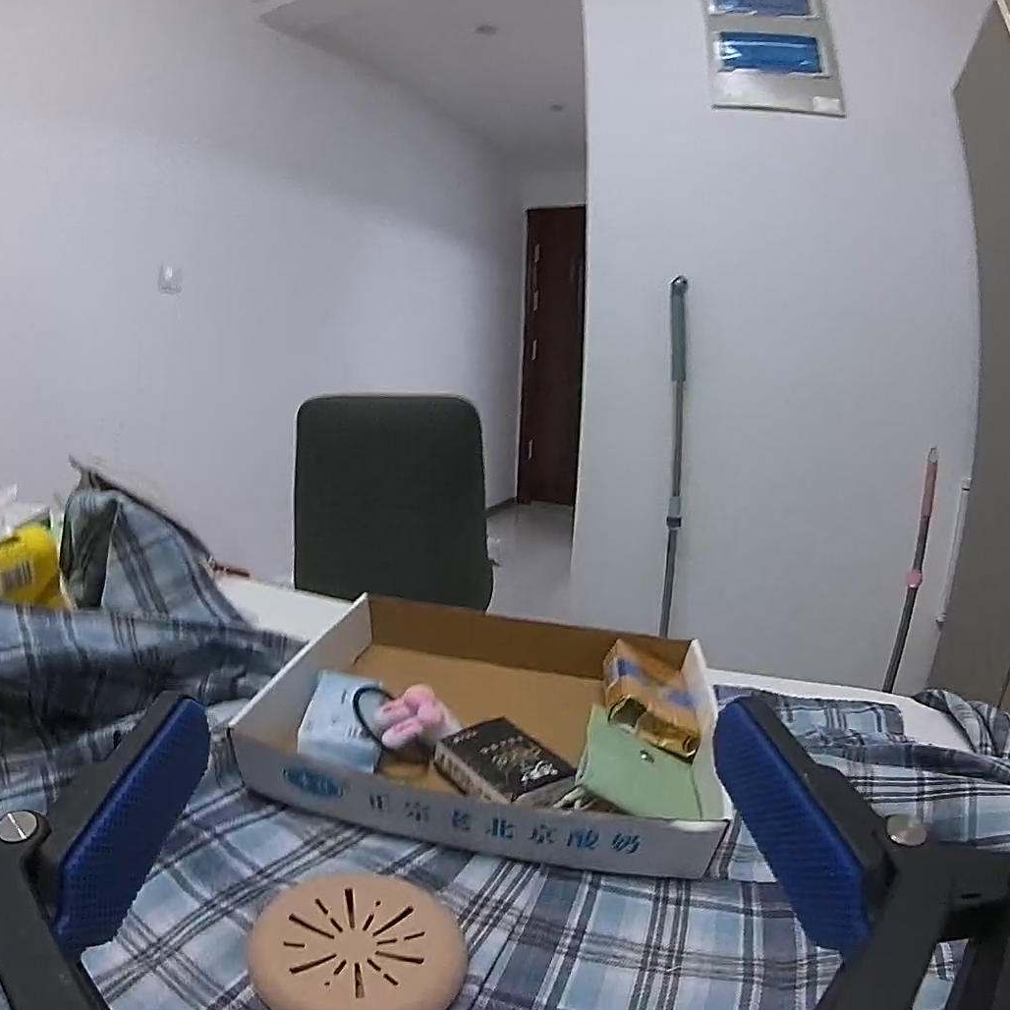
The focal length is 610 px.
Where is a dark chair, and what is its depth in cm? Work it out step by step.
Position in the image: (391, 497)
Endpoints: (294, 502), (484, 502)
Apparent size = 484 − 294 = 190 px
True size ≈ 37.7 cm
Distance = focal length × true size / apparent size = 610 × 37.7 / 190 = 121.0 cm
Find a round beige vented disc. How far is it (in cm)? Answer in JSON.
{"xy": [359, 959], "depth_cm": 17.5}
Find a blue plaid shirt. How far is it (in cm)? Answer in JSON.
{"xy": [617, 979], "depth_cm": 17.9}
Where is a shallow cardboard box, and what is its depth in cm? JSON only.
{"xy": [489, 812], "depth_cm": 24.0}
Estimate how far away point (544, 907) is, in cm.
22.1
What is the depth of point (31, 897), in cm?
4.8
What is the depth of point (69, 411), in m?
1.46
